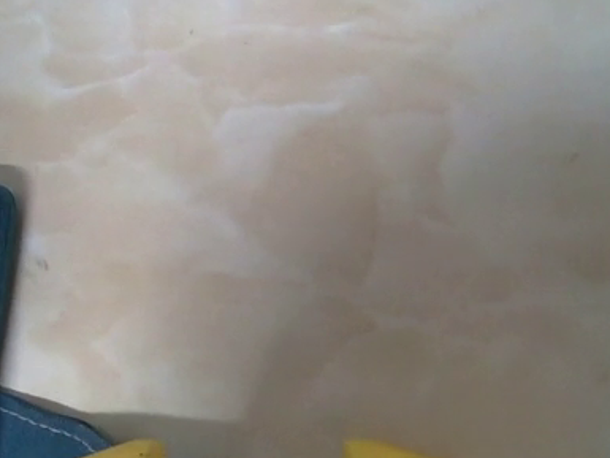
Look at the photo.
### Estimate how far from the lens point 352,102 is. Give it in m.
About 0.099 m.

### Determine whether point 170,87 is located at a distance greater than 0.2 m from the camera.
No.

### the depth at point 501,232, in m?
About 0.092 m.

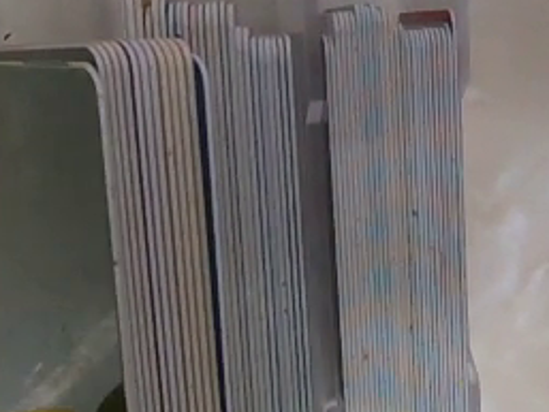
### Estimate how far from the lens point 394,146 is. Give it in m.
About 0.119 m.

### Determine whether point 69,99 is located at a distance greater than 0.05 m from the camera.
Yes.

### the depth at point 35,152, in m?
About 0.102 m.

